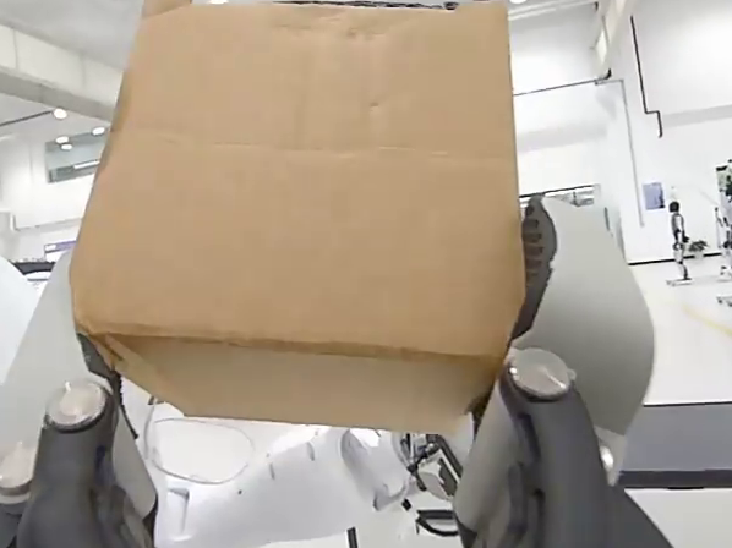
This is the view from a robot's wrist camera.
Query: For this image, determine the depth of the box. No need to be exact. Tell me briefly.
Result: Depth: 4 inches.
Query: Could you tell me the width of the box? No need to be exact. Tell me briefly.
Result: Looks like 3 inches.
